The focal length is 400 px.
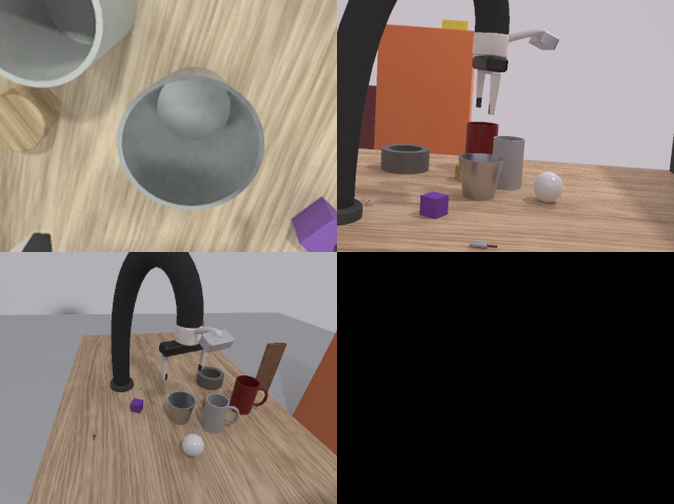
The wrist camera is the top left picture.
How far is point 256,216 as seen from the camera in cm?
33.8

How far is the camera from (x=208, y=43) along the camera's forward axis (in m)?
0.29

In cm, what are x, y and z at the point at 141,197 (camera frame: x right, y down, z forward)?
(-2.2, 6.0, 34.0)

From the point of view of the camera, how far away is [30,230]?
1.185 ft

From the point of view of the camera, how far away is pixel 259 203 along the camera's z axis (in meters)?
0.33

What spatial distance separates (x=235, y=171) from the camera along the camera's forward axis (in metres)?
0.26

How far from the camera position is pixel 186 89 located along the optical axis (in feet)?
0.98

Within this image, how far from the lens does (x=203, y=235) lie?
0.35 m

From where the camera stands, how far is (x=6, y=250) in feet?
1.22

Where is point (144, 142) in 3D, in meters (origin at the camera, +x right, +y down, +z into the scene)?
(-0.016, 0.011, 0.274)

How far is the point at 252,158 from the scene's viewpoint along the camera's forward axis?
243mm
